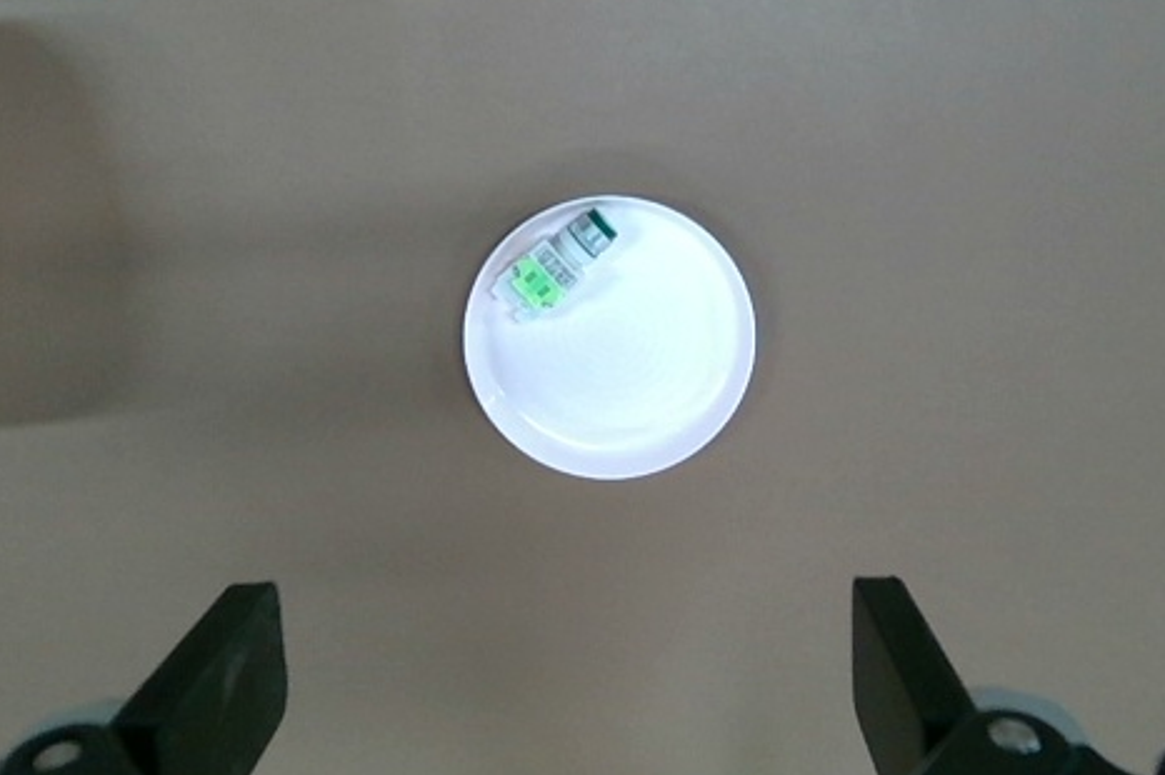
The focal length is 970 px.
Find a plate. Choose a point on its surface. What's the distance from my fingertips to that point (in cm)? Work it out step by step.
Where the fingertips would meet: pixel (566, 598), depth ≈ 16.4 cm
Plate: pixel (621, 381), depth ≈ 63.2 cm
Ahead = object depth − fingertip depth = 63.2 − 16.4 = 46.8 cm
Right of the fingertips ≈ 0.5 cm
Down from the fingertips ≈ 2.8 cm
Straight-line distance = √(ahead² + right² + down²) = √(46.8² + 0.5² + 2.8²) = 46.9 cm
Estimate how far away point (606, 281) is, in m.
0.622
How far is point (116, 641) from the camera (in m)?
0.662
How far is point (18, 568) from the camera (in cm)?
65.2
